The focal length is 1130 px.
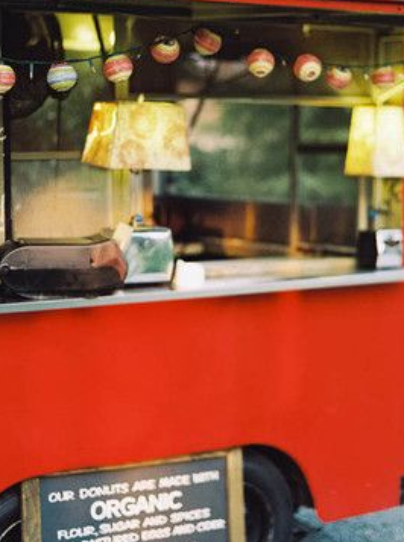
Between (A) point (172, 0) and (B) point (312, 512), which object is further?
(B) point (312, 512)

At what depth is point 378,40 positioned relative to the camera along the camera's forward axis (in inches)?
230

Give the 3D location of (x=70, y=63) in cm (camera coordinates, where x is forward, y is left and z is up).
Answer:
(499, 58, 92)

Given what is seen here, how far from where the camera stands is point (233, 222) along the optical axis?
24.5 ft

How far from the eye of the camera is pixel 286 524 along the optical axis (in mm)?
5504

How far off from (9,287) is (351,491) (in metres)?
2.08

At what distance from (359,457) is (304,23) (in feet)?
7.24

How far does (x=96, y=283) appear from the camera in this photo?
4.87m

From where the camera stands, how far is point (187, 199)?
769 centimetres

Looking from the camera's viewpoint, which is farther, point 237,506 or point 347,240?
point 347,240

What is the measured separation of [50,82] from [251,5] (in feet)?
3.37

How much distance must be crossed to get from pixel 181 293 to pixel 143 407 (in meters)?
0.53

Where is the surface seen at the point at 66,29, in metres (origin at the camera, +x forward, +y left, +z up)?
(5.12, 0.62, 1.10)

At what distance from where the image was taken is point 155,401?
16.7 ft

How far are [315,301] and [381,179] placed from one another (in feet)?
3.10

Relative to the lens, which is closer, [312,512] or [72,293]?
[72,293]

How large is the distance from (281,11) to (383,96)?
86 centimetres

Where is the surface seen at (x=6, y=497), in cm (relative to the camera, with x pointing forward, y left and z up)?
(484, 83, -96)

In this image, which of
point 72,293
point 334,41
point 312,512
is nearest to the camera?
point 72,293

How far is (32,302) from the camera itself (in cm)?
471

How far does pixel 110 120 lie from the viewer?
5.14m

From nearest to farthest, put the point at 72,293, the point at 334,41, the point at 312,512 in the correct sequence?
the point at 72,293
the point at 334,41
the point at 312,512

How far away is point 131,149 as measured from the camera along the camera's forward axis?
5.12m
